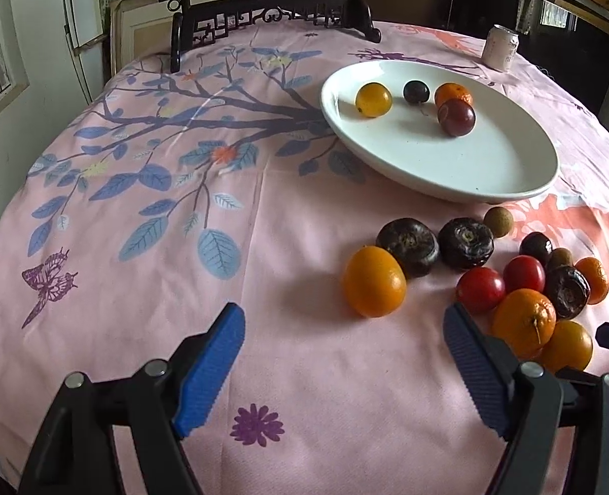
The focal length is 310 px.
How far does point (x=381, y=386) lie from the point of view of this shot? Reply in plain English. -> Point (x=381, y=386) sits about 152 millimeters away.
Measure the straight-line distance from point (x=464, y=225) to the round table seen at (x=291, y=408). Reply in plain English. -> I get 161 millimeters.
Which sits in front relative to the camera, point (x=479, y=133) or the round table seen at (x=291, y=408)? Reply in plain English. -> Closer: the round table seen at (x=291, y=408)
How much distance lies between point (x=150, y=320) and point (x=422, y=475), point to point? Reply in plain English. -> About 175 millimeters.
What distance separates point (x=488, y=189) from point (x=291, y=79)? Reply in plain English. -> I get 279 millimeters.
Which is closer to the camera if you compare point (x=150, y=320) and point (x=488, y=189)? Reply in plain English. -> Point (x=150, y=320) is closer.
